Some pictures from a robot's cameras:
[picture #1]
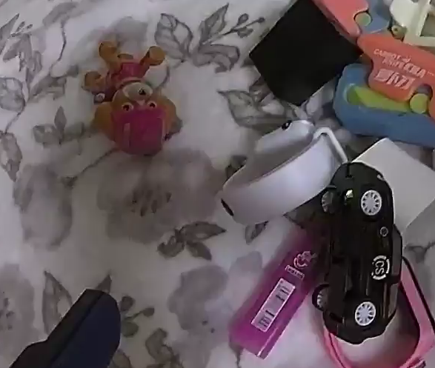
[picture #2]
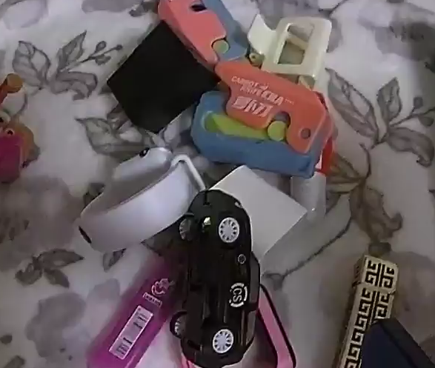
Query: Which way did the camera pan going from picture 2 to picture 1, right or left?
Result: left
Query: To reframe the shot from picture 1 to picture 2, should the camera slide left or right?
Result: right
